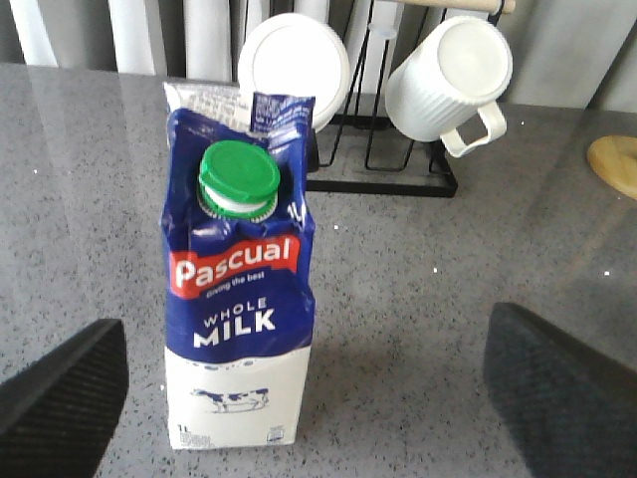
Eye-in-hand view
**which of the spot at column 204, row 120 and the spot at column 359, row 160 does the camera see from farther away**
The spot at column 359, row 160

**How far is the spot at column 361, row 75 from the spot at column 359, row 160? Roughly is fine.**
Approximately 9 cm

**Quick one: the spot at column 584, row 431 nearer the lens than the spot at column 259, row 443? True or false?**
True

